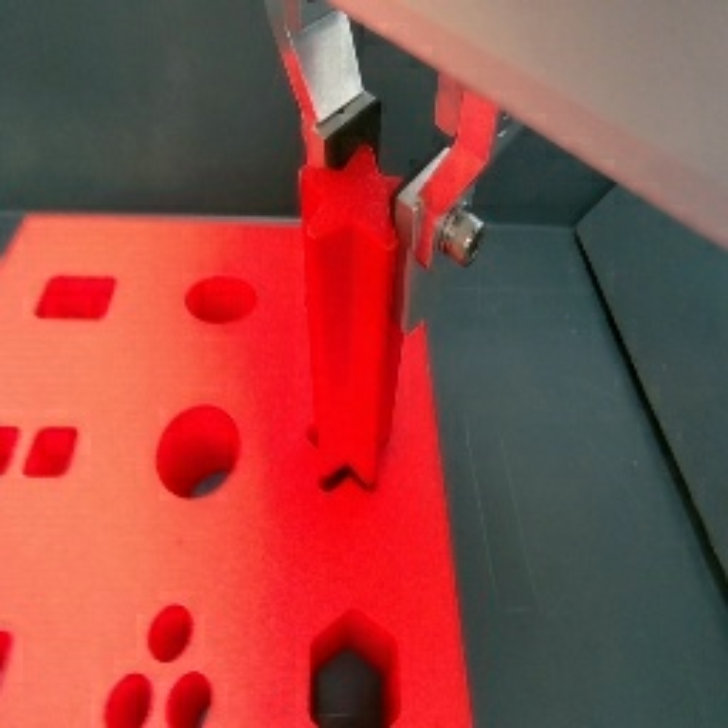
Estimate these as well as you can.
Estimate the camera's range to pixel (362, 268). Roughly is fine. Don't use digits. twelve centimetres
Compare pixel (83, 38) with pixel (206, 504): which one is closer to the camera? pixel (206, 504)
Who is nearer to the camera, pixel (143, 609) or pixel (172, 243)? pixel (143, 609)
